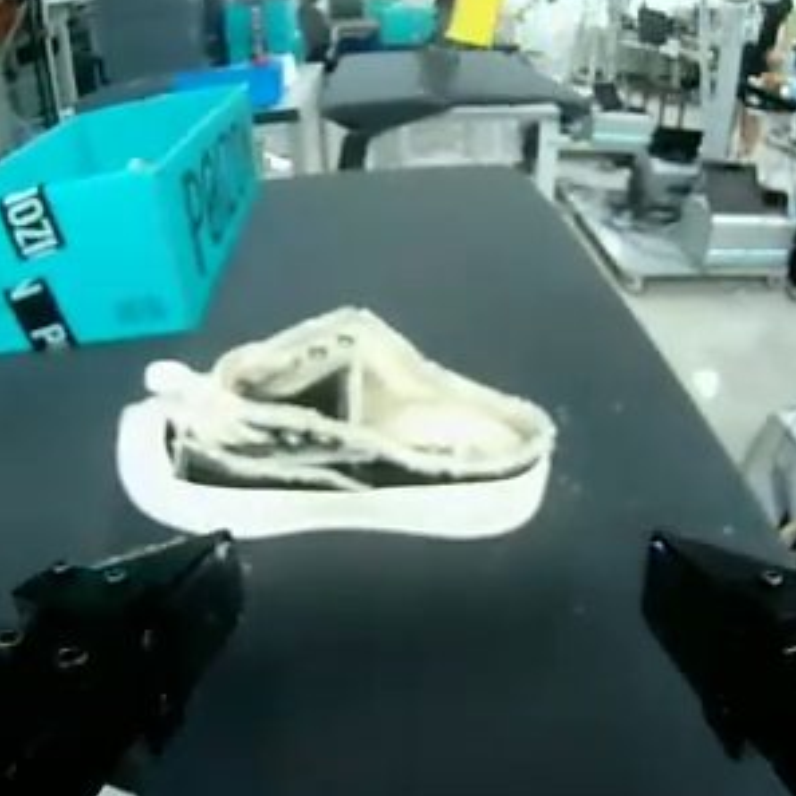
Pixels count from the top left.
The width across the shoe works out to 5 inches.
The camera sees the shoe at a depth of 11 inches.
